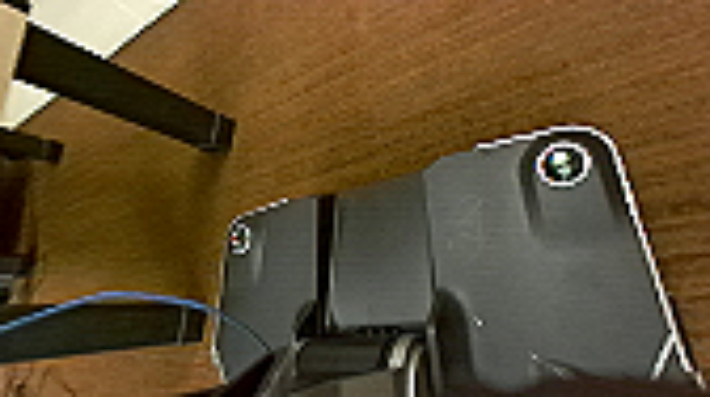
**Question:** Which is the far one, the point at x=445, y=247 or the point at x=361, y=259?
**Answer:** It would be the point at x=361, y=259.

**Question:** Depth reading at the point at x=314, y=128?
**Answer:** About 0.852 meters.

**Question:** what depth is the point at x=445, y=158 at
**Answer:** About 0.546 meters from the camera.

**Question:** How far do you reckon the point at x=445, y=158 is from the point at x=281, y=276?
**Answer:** Around 0.331 meters, point to point.

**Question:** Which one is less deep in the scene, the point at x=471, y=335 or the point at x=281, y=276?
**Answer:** the point at x=471, y=335

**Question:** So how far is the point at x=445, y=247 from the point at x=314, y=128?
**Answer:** Best guess: 0.463 meters.

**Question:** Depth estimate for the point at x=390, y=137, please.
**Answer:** Estimated at 0.739 meters.

